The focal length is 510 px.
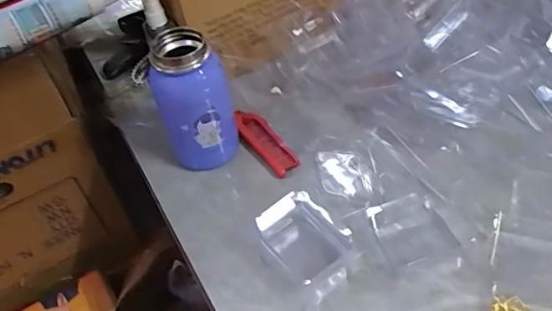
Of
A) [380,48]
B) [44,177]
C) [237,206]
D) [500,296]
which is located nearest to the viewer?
[500,296]

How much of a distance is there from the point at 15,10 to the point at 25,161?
0.233m

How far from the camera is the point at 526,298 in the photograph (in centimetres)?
41.7

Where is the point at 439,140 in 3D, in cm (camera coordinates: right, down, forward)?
(17.5, -1.7, 54.5)

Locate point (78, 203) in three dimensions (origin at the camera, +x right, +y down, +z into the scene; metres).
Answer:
(-0.294, 0.071, 0.757)

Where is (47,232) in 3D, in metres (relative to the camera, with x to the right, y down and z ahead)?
(-0.340, 0.115, 0.758)

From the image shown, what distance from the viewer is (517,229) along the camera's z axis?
467 mm

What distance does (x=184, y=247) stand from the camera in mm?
496

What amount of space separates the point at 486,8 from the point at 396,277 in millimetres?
297

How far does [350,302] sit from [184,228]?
181 millimetres

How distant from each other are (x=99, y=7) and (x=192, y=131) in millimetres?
170

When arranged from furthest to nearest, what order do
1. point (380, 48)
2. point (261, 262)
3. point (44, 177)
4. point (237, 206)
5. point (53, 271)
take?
point (53, 271) → point (44, 177) → point (380, 48) → point (237, 206) → point (261, 262)

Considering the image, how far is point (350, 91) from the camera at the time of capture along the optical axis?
0.596 metres

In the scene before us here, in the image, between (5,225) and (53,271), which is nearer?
(5,225)

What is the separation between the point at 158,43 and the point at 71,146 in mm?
268

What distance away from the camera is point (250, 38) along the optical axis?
0.655m

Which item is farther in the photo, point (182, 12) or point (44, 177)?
point (44, 177)

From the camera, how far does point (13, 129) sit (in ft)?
2.040

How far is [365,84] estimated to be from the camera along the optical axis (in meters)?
0.590

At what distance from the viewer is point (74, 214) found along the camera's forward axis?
76.6 centimetres

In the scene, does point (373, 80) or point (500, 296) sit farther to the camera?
point (373, 80)

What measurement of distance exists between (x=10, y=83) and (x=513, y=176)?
56.1 centimetres

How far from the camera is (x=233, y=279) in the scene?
1.531ft
